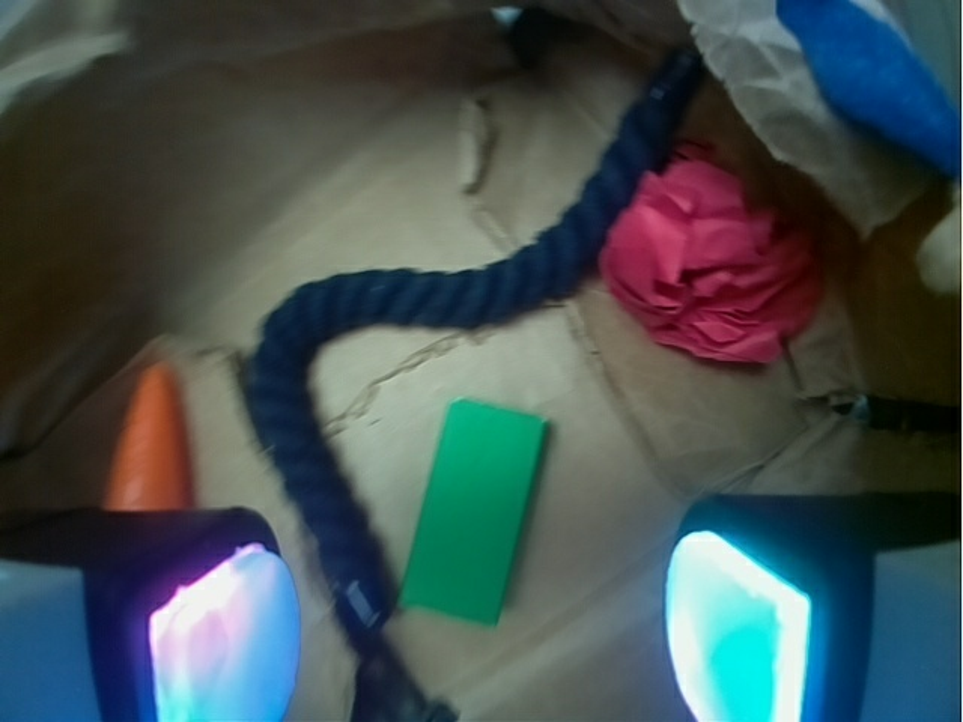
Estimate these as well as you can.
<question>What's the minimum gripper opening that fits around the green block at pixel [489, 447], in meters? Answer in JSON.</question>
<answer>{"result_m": 0.028}</answer>
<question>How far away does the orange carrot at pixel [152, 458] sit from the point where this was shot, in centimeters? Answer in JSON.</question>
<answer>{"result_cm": 15.7}</answer>
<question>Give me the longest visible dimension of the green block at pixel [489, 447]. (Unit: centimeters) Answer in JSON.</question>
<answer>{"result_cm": 6.0}</answer>
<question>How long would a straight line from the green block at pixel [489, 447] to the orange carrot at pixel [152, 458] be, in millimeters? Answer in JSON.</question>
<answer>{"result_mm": 109}</answer>
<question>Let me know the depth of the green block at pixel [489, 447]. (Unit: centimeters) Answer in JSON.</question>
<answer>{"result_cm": 14.3}</answer>
